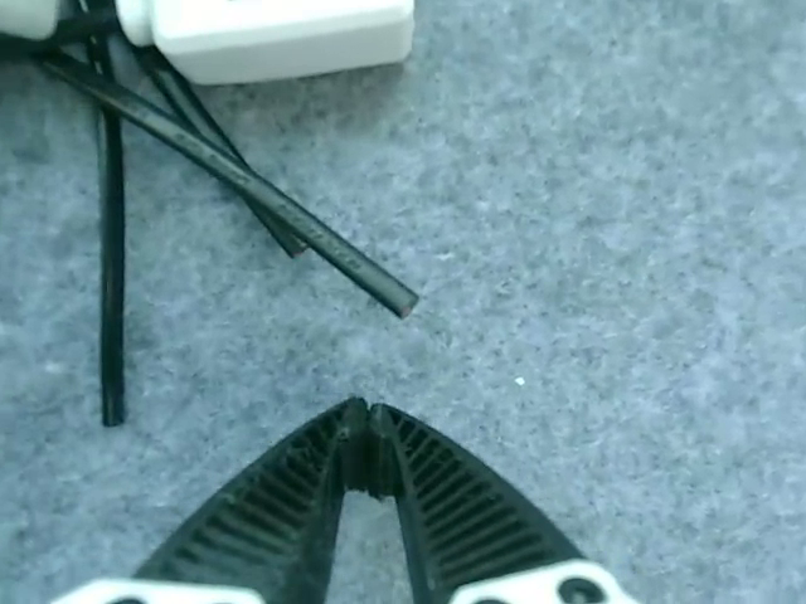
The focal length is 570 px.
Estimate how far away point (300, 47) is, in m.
0.112
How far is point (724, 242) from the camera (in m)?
0.133
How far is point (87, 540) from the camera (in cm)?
12.7
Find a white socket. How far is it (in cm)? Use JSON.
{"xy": [278, 30], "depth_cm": 10.7}
